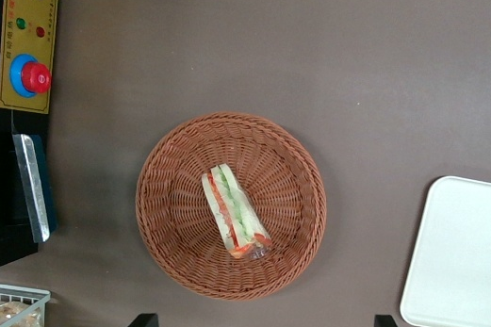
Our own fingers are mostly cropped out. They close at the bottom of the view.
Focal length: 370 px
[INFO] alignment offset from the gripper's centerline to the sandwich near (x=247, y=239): 5.3 centimeters left, 5.3 centimeters down.
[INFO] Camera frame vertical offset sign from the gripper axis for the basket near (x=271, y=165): Up.
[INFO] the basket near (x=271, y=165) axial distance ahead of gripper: 43.3 centimeters.
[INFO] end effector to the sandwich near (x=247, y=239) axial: 33.0 centimeters.
